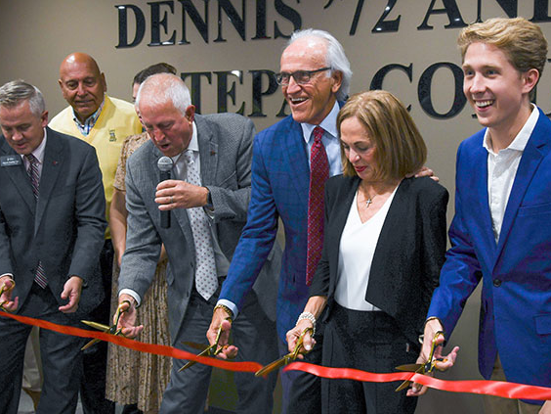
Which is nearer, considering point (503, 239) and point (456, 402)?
point (503, 239)

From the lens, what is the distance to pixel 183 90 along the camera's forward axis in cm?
307

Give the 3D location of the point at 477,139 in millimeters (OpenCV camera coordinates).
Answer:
(616, -206, 2307)

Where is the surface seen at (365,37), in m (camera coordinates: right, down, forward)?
(0.44, -0.82, 3.71)

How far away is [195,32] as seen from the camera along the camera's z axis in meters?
4.40

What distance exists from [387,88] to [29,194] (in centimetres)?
175

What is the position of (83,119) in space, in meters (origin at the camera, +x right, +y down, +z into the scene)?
(-1.03, -0.47, 4.14)

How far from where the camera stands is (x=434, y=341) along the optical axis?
211 centimetres

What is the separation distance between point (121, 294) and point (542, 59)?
177 centimetres

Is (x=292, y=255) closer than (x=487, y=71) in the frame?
No

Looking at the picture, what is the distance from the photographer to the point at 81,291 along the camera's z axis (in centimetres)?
356

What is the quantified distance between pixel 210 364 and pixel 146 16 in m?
2.55

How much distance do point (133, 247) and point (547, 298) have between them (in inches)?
69.9

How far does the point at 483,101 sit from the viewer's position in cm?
211

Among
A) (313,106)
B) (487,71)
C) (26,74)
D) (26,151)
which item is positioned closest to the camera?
(487,71)

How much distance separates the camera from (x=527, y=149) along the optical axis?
2.09 meters

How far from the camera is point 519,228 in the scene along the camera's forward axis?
6.89ft

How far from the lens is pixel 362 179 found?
8.15 ft

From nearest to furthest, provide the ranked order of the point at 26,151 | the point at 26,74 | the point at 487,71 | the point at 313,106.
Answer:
the point at 487,71 → the point at 313,106 → the point at 26,151 → the point at 26,74

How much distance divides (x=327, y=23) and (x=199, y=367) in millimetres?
1828

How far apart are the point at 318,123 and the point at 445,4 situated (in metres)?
1.06

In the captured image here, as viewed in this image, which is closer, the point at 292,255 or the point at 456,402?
the point at 292,255

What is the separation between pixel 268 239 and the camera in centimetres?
289
